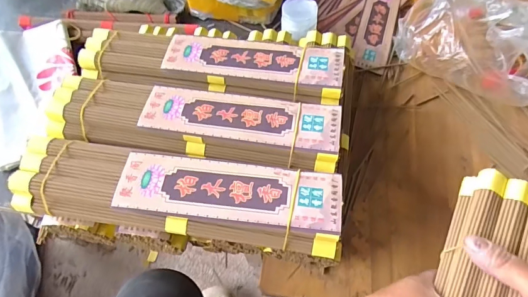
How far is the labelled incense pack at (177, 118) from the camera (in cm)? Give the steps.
Endpoints: (48, 105), (340, 140)
Real size ≈ 32.5 cm
Size in the image = sqrt((340 - 48)^2 + (140 - 105)^2) = 294 px
Focal length ≈ 360 px
Distance = focal length * real size / size in the image = 360 * 32.5 / 294 = 39.8 cm
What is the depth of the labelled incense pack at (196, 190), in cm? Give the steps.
Endpoints: (10, 175), (341, 224)
Real size ≈ 33.8 cm
Size in the image = sqrt((341 - 10)^2 + (224 - 175)^2) = 335 px
Distance = focal length * real size / size in the image = 360 * 33.8 / 335 = 36.3 cm
